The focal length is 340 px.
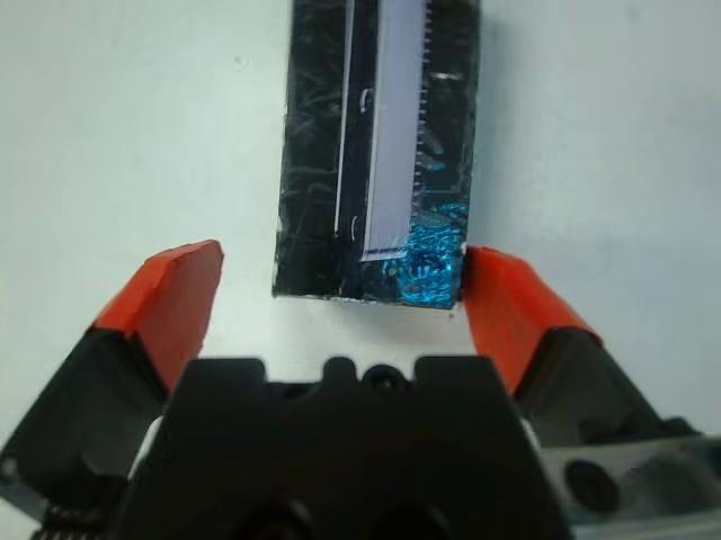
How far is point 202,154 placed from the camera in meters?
0.160

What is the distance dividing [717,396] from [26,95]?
0.354 meters

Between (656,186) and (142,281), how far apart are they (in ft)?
0.528

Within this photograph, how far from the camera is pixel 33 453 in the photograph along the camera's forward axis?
0.053m

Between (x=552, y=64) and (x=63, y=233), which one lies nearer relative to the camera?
(x=552, y=64)

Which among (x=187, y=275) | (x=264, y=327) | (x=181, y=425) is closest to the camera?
(x=181, y=425)

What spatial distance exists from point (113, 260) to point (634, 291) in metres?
0.228

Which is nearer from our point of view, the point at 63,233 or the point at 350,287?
the point at 350,287

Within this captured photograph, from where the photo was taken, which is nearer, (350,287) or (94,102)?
(350,287)

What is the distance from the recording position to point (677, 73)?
108 mm

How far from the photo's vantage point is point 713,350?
0.357ft

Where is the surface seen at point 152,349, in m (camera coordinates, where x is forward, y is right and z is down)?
(0.079, -0.043, 0.016)

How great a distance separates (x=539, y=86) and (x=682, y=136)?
0.162 ft

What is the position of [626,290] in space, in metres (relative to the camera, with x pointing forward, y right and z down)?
(0.116, 0.099, 0.003)

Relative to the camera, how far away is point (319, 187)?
116 mm

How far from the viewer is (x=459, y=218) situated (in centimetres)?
10.5

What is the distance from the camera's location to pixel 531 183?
123 mm

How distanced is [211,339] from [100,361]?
93mm

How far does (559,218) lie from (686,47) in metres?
0.069

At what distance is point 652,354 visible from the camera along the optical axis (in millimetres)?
114

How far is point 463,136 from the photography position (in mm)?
105

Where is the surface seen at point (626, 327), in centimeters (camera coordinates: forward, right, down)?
(11.6, 9.9, 1.6)

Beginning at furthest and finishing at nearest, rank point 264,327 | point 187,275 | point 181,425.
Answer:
point 264,327, point 187,275, point 181,425
